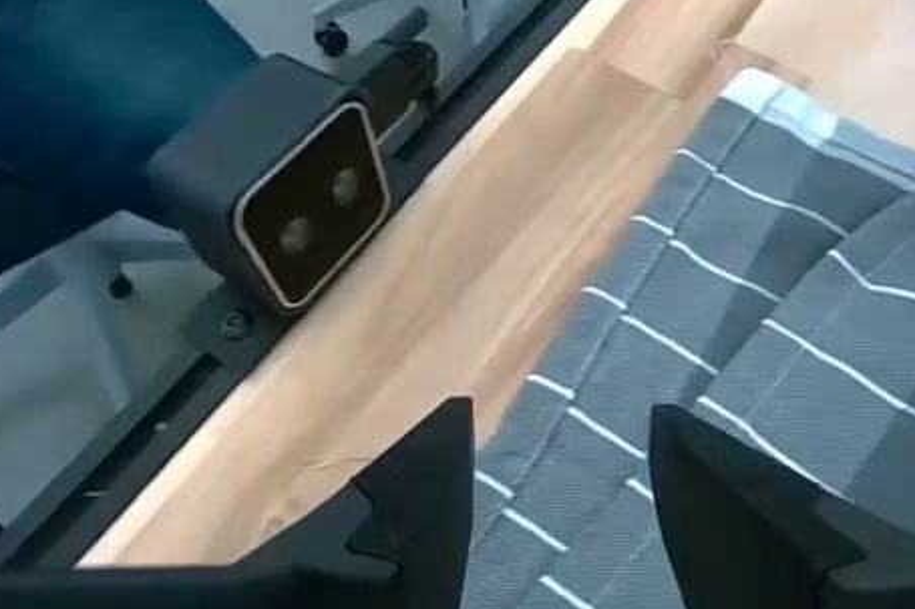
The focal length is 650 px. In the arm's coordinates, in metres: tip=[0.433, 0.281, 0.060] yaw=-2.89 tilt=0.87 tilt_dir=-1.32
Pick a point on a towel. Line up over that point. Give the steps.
Towel: at (903, 376)
Going straight down, the gripper lands at: (545, 506)
Gap right in the picture ≈ 0.094 m
Gap up in the picture ≈ 0.032 m
Picture right, in the arm's axes = (cos(yaw), sin(yaw)) = (cos(-2.89), sin(-2.89)) = (-0.969, -0.249)
Picture up, in the arm's axes = (-sin(yaw), cos(yaw)) = (0.249, -0.969)
Move = gap right × picture right + gap up × picture up = 0.094 × (-0.969, -0.249) + 0.032 × (0.249, -0.969) = (-0.083, -0.054) m
New position = tip + move = (0.433, 0.281) + (-0.083, -0.054) = (0.350, 0.227) m
Length of the move = √((-0.083)² + (-0.054)²) = 0.099 m
Lined up to begin with (within 0.02 m)? 0.099 ≥ 0.02, so no
